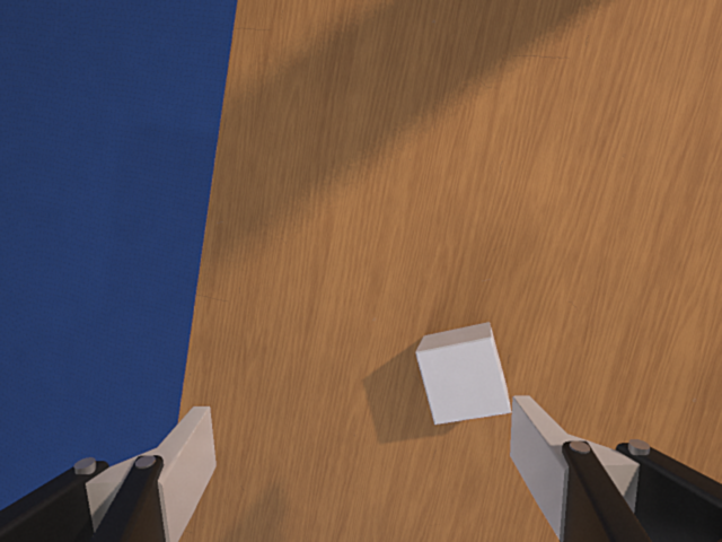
For the block @ [463, 374] and the surface at [273, 85], which is farther from the camera?
surface at [273, 85]
How far is the surface at [90, 0] from me, looking through this camera in cm? Roughly is fine. Just the number.
106
What distance is the surface at [467, 443] from the camera at in cm? Roughly is fine. Just the number.
29
At what distance from the camera does the surface at [282, 299] appear in cm? Roughly is fine. Just the number.
31
What's the range from the camera to the surface at [196, 11] in cm? Roughly is fine. Just the number.
99
Camera distance of the surface at [495, 378] in cm? Roughly is fine. Just the number.
24
What's the camera depth reading for the surface at [472, 350] in cm? Roughly is fine. Just the number.
24
